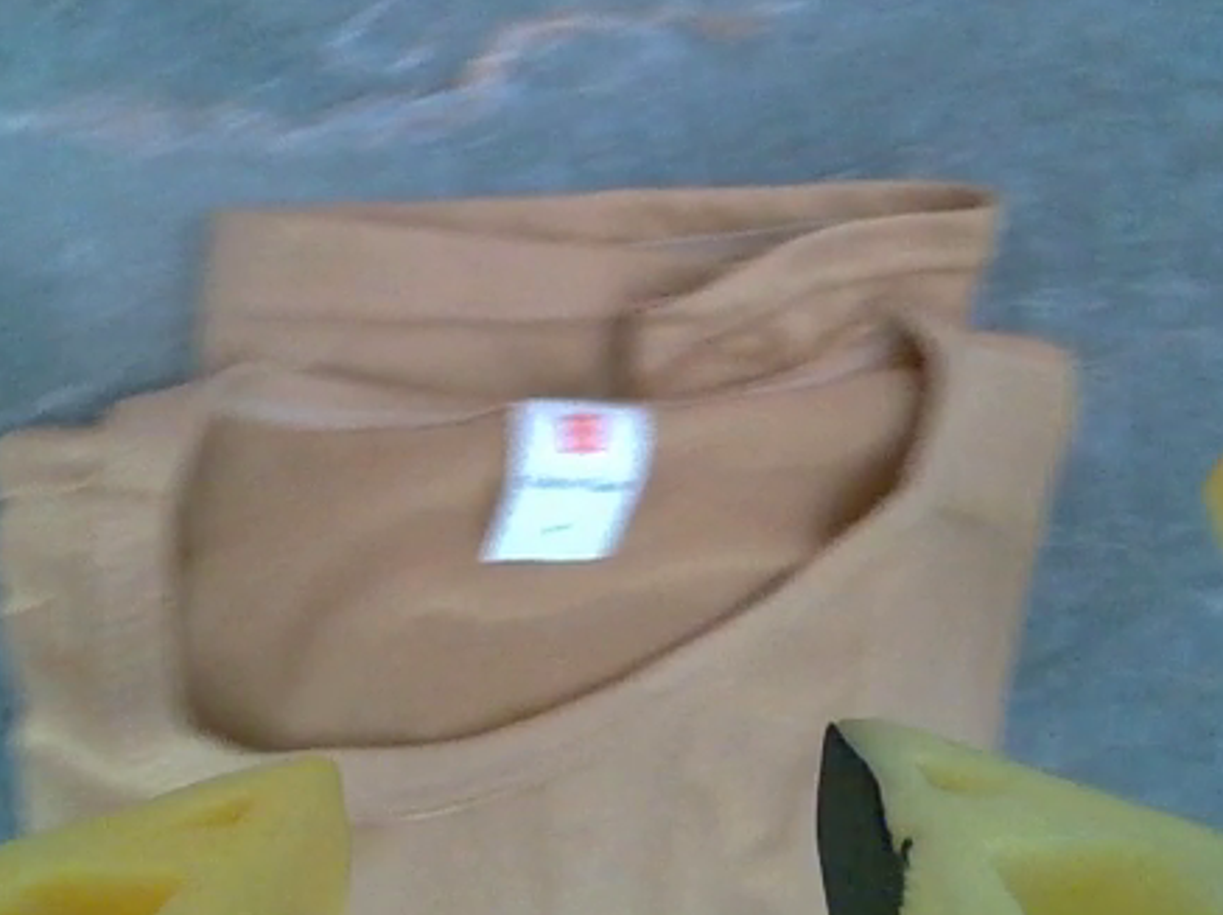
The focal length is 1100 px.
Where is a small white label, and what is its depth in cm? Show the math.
Pixel: (583, 454)
Edges: (555, 561), (587, 405)
Span in the image = sqrt((587 - 555)^2 + (561 - 405)^2) = 159 px
Physical span: about 3.3 cm
Depth = focal length * physical span / span in the image = 1100 * 3.3 / 159 = 22.8 cm
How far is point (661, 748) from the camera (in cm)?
23.3
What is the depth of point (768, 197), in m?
0.266
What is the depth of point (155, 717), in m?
0.180
